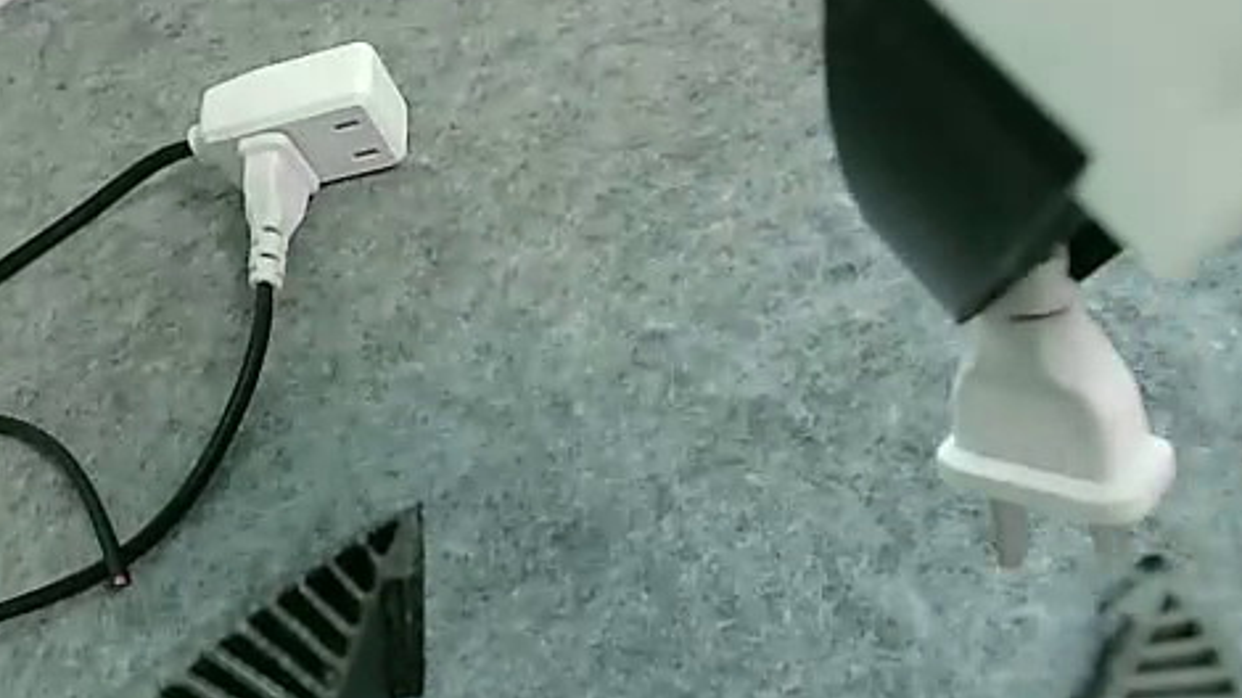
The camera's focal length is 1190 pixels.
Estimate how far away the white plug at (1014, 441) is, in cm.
12.7
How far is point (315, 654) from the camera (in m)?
0.106
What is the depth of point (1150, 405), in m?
0.215
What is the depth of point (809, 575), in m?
0.219
